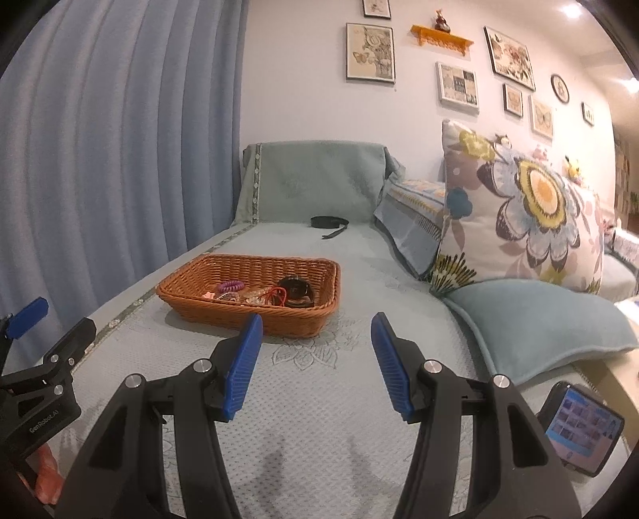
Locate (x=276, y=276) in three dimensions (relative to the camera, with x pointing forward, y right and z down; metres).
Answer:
(0.472, -0.082, 0.033)

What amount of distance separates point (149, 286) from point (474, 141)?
797 mm

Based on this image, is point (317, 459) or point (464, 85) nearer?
point (317, 459)

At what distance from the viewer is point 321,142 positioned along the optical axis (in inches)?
48.00

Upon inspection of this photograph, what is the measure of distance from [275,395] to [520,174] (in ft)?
1.91

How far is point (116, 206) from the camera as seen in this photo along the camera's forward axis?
490 millimetres

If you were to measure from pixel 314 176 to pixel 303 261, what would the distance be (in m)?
0.88

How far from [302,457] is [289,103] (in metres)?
1.57

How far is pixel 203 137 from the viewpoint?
879 millimetres

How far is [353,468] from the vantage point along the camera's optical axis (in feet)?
0.51

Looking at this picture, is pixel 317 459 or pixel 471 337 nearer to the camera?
pixel 317 459

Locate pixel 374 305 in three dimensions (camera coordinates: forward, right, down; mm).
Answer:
(440, 101, 85)

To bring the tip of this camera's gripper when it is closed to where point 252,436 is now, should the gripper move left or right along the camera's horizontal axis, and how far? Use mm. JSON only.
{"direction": "left", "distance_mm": 66}

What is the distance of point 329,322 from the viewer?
0.39 metres

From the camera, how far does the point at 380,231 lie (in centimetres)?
106.8

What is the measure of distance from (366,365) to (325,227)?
88.4 centimetres

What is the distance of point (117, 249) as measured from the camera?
51.7 centimetres

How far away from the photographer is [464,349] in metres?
0.32

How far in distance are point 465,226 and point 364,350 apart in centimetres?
30.7

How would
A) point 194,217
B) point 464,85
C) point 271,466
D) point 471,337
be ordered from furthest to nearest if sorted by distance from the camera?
point 464,85 → point 194,217 → point 471,337 → point 271,466

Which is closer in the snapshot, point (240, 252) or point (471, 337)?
point (471, 337)

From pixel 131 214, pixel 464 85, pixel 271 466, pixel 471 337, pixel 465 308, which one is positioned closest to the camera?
pixel 271 466

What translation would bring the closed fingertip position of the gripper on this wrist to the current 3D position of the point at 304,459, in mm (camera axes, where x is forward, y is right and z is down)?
(38, -14, 144)

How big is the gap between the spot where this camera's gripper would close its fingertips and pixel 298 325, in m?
0.20

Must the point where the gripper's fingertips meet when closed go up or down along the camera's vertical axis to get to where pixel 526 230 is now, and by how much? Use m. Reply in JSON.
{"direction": "up", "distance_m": 0.095}

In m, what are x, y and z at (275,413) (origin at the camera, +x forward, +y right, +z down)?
(0.216, -0.045, 0.161)

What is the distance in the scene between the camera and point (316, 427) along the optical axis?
0.20 metres
